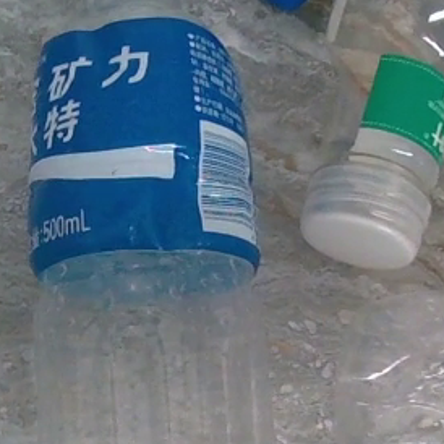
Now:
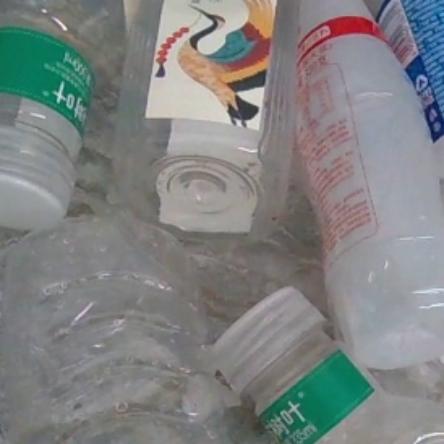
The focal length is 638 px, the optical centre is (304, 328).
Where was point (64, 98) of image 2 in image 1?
[439, 140]
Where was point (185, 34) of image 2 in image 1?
out of view
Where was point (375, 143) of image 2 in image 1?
out of view
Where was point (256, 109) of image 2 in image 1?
out of view
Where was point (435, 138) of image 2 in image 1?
out of view
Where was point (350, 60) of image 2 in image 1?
out of view
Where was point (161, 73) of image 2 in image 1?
out of view
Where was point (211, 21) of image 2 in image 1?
out of view
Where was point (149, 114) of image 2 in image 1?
out of view
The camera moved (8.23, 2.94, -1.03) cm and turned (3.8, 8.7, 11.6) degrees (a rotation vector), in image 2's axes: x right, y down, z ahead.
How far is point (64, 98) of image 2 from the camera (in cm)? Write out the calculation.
Same point in image 1: (439, 140)
Lens distortion: small
With the camera's turn undone = (439, 140) rotated by (-3.8, -8.7, -11.6) degrees = (305, 175)
Disparity in x = 305 - 64 = 241 px
Pixels from centre = 305 - 304 = 1 px
Depth = (focal length × move right - pixels from centre × move ahead) / disparity = (638 × 8.23 - 1 × (-1.03)) / 241 = (5250.74 - (-1.03)) / 241 = 5251.77 / 241 = 21.8 cm
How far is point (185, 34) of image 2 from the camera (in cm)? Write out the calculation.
Same point in image 1: out of view, so can't triangulate
Depth ≈ 22.1 cm
